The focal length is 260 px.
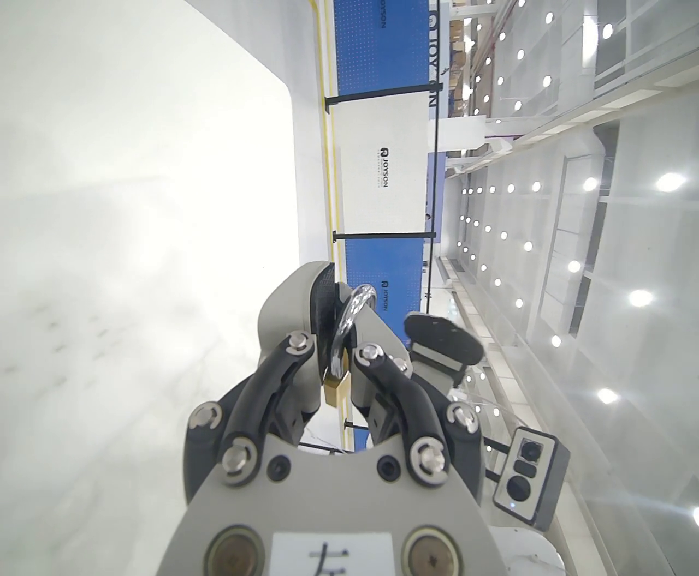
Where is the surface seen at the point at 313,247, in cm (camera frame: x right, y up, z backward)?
(-26.6, 42.0, -265.8)

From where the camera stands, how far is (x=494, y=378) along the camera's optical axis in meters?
9.65

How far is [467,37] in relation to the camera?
32.357 ft

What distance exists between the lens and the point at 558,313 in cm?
860.4

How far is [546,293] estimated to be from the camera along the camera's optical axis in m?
9.12

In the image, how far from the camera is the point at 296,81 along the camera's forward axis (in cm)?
202.2

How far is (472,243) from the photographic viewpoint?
12523 millimetres

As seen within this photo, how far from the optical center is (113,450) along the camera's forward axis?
21.6cm

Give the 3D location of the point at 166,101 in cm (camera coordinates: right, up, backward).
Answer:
(-16.7, 18.0, -23.8)

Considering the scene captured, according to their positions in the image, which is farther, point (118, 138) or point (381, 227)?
point (381, 227)

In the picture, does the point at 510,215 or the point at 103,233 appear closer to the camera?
the point at 103,233

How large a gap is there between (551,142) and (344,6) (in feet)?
35.02

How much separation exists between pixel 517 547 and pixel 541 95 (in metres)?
12.26

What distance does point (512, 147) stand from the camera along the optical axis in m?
10.31

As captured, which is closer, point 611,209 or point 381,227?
point 381,227

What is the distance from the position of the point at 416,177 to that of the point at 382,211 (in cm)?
49.6

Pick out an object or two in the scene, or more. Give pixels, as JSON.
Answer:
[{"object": "silver shackle", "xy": [355, 309]}, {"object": "padlock", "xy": [336, 388]}]

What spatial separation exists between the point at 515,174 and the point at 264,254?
1372.1 cm
